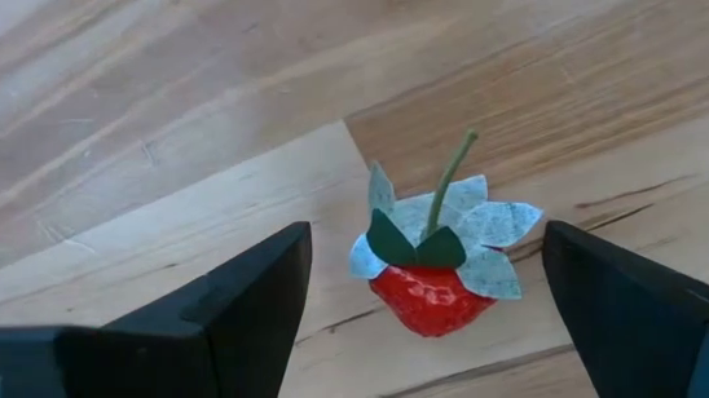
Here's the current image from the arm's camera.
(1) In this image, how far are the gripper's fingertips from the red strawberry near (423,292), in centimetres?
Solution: 2.0
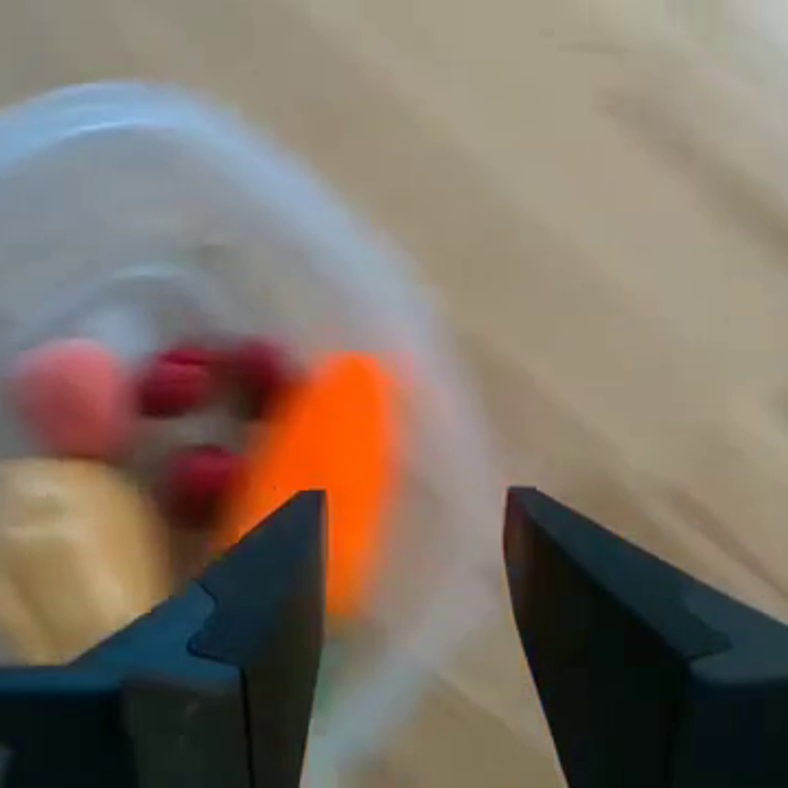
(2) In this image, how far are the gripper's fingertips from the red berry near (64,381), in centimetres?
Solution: 11.8
